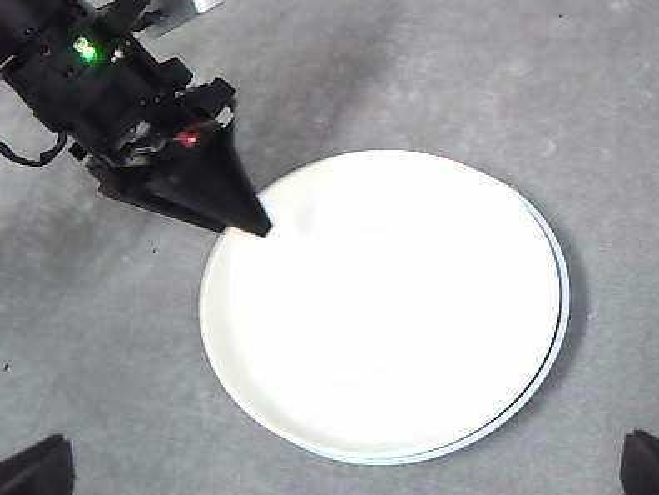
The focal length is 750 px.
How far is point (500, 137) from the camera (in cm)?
50.7
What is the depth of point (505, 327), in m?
0.420
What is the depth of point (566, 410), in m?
0.397
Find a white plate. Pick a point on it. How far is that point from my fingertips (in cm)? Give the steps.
Where the fingertips would meet: pixel (352, 457), depth ~ 12.3 cm
White plate: pixel (383, 307), depth ~ 45.4 cm
Forward = object depth - fingertip depth = 45.4 - 12.3 = 33.1 cm
Right of the fingertips ~ 2.2 cm
Down from the fingertips ~ -1.1 cm
Straight-line distance = sqrt(forward**2 + right**2 + down**2) = sqrt(33.1**2 + 2.2**2 + (-1.1)**2) = 33.2 cm
